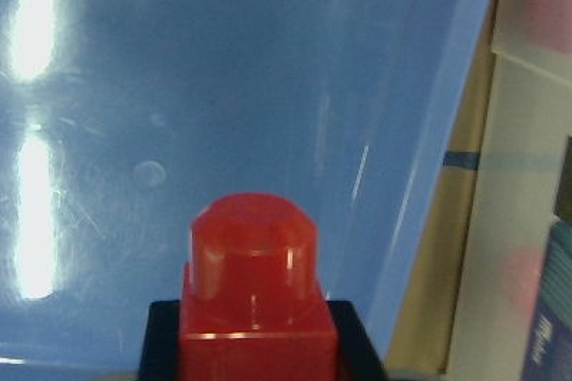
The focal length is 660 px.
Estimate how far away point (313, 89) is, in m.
0.330
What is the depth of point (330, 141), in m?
0.338
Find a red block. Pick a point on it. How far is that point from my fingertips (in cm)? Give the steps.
Where the fingertips would meet: at (250, 340), depth ≈ 16.0 cm
Red block: at (253, 315), depth ≈ 13.8 cm
Forward = object depth - fingertip depth = 13.8 - 16.0 = -2.2 cm
Right of the fingertips ≈ -0.1 cm
Down from the fingertips ≈ -1.3 cm
Straight-line distance = √(forward² + right² + down²) = √((-2.2)² + (-0.1)² + (-1.3)²) = 2.6 cm
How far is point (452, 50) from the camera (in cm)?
29.4
